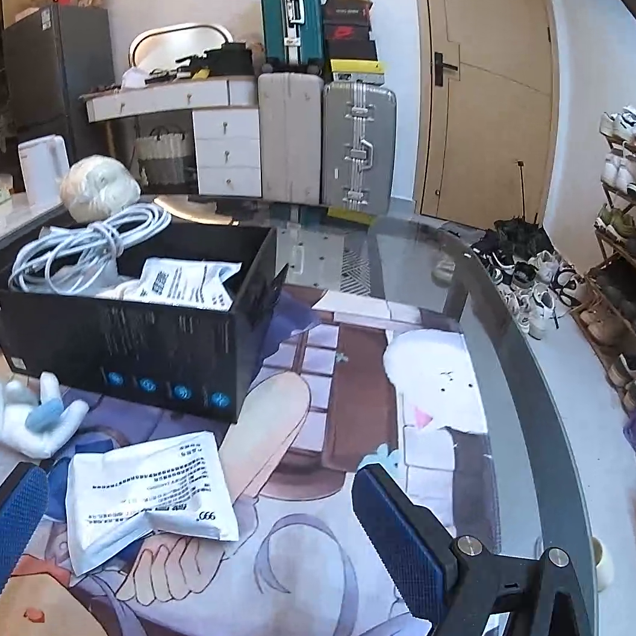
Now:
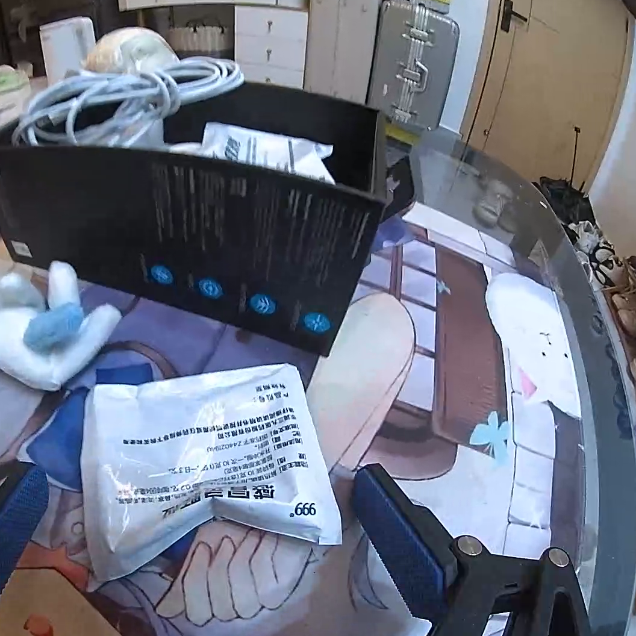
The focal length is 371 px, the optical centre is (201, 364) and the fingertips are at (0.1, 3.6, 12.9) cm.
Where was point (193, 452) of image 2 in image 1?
[138, 491]
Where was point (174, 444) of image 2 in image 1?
[126, 486]
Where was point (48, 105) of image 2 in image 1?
[31, 257]
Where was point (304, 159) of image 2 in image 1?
[210, 282]
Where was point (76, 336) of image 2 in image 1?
[59, 421]
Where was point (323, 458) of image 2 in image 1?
[227, 489]
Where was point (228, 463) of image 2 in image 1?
[161, 495]
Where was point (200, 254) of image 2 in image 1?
[136, 362]
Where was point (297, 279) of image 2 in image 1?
[199, 373]
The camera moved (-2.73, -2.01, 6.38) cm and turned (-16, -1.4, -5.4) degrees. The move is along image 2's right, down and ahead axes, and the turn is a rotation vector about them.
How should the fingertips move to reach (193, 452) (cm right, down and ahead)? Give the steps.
Same point in image 1: (138, 491)
Lens distortion: small
Corrected for the turn = (138, 491) rotated by (16, 1.4, 5.4) degrees = (144, 377)
Disparity in y = 377 − 452 = -75 px
Pixels from centre = 377 − 364 = 13 px
Depth = (focal length × move down − pixels from centre × move ahead) ÷ disparity = (371 × (-2.01) − 13 × 6.38) ÷ (-75) = (-745.71 − 82.94) ÷ (-75) = -828.65 ÷ (-75) = 11.0 cm
Right of the camera = (x − centre x) × depth ÷ focal length = (193 − 201) × 11.0 ÷ 371 = -0.2 cm
Down from the camera = (y − centre y) × depth ÷ focal length = (452 − 364) × 11.0 ÷ 371 = 2.6 cm
From the fingertips = (right, down, depth) − fingertips = (-0.2, 2.6, 11.0) − (0.1, 3.6, 12.9) = (-0.3, -1.0, -1.9) cm
Would the fingertips close on that exact spot? maybe
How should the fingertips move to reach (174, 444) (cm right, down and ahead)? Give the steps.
Same point in image 1: (126, 486)
Lens distortion: too large to triangulate
Depth ≈ 11.9 cm
Right of the camera = (x − centre x) × depth ÷ focal length = (174 − 201) × 11.9 ÷ 371 = -0.9 cm
Down from the camera = (y − centre y) × depth ÷ focal length = (444 − 364) × 11.9 ÷ 371 = 2.6 cm
From the fingertips = (right, down, depth) − fingertips = (-0.9, 2.6, 11.9) − (0.1, 3.6, 12.9) = (-1.0, -1.0, -1.0) cm
Would the fingertips close on that exact spot? maybe
